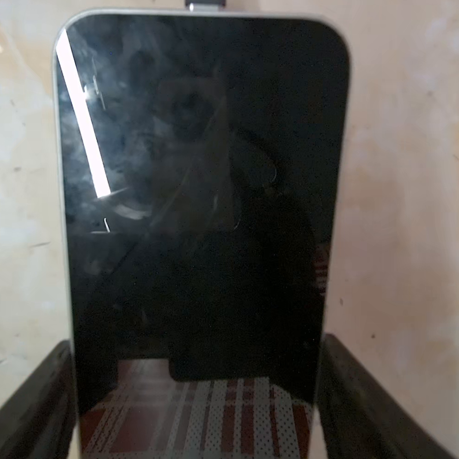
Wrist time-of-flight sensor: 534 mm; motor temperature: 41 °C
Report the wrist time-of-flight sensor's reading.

The wrist time-of-flight sensor reads 534 mm.

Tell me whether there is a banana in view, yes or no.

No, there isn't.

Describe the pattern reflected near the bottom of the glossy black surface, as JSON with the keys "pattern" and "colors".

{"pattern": "plaid or striped", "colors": ["red", "white"]}

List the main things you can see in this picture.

Dark glossy device, cable plug, gripper fingers, pale surface

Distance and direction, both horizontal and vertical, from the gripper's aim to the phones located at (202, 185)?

right: 0.002 m; up: 0.055 m

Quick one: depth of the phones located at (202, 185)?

0.075 m

